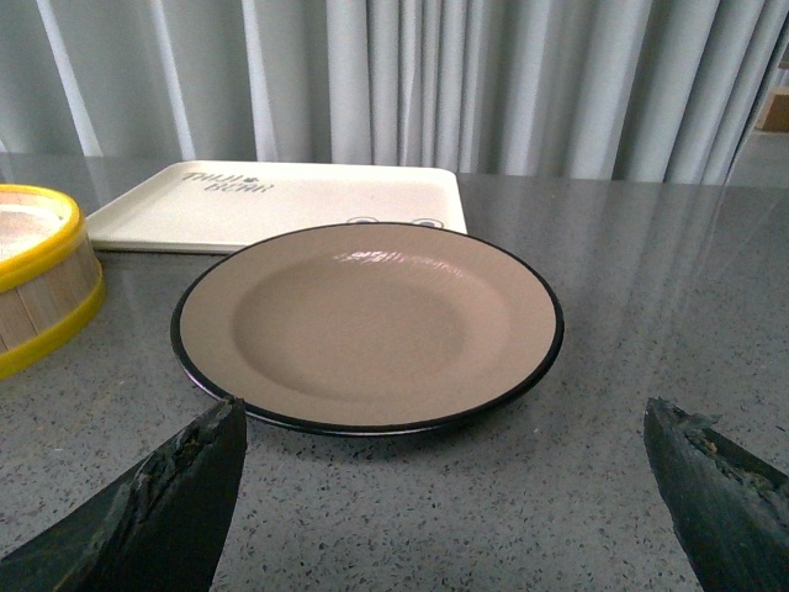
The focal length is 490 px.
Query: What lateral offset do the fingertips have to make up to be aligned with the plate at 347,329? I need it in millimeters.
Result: left by 40
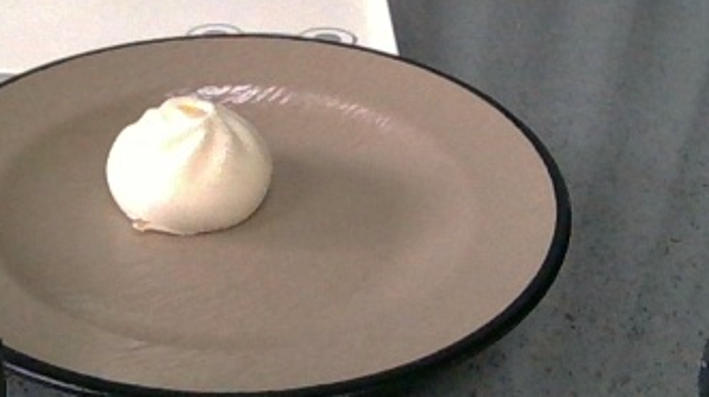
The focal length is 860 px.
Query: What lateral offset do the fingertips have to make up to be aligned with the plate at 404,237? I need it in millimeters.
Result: right by 40
